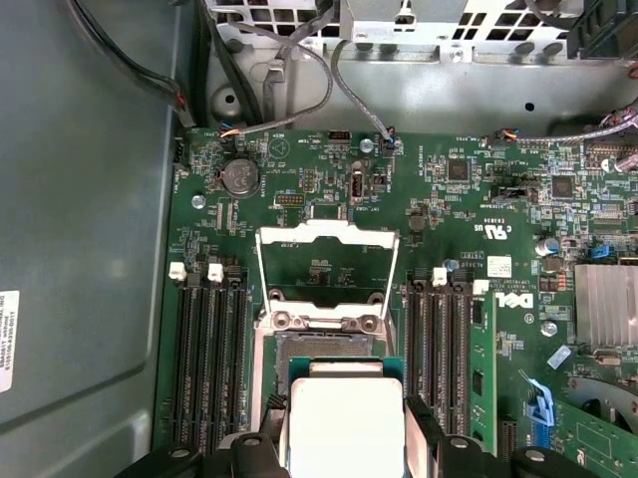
Prompt: Ranking the finned heat sink located at (x=607, y=304) and the cpu cover located at (x=328, y=234) by distance from the camera, which comes out farther?
Response: finned heat sink

Prompt: What's the distance from my viewpoint to pixel (x=402, y=368) in inches? Just the number.
Response: 5.9

Prompt: Guess how far pixel (x=280, y=121) is from the lens. In inches, please. Just the number.
Response: 8.2

Prompt: Say the depth of pixel (x=242, y=151). In inches, please. Just the number.
Response: 9.0

Prompt: Quick check: how far is the finned heat sink located at (x=607, y=304) from the cpu cover located at (x=328, y=234) in inches? Just the number.
Response: 6.0

Prompt: Range to pixel (x=21, y=255) in inches? Just the number.
Response: 4.8

